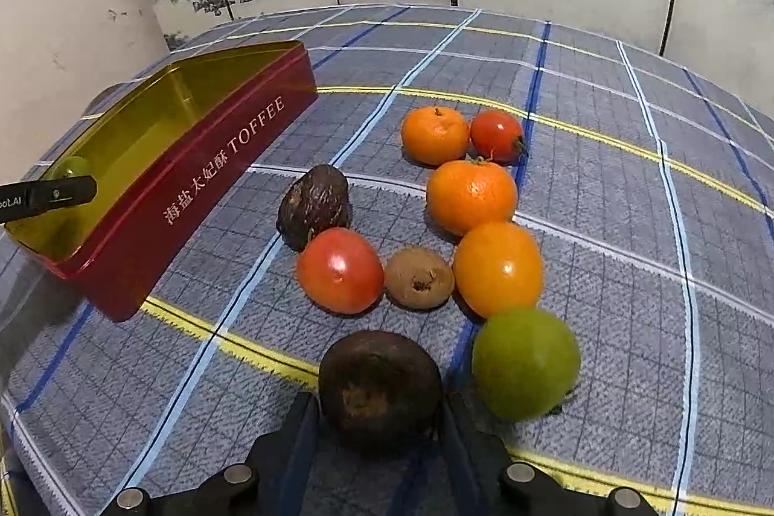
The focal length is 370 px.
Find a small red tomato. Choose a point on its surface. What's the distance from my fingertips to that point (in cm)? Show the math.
Where the fingertips would meet: at (378, 409), depth ≈ 12.9 cm
Small red tomato: at (340, 271), depth ≈ 13.5 cm
Forward = object depth - fingertip depth = 13.5 - 12.9 = 0.6 cm
Right of the fingertips ≈ -1.4 cm
Down from the fingertips ≈ -5.0 cm
Total distance = sqrt(forward^2 + right^2 + down^2) = sqrt(0.6^2 + (-1.4)^2 + (-5.0)^2) = 5.2 cm
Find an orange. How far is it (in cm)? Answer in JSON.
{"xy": [498, 264], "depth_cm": 12.4}
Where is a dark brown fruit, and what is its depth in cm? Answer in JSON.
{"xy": [313, 206], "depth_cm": 15.4}
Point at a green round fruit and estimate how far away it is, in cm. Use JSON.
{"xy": [524, 350], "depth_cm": 10.2}
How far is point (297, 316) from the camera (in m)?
0.156
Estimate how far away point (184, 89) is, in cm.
29.4
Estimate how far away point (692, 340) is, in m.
0.124
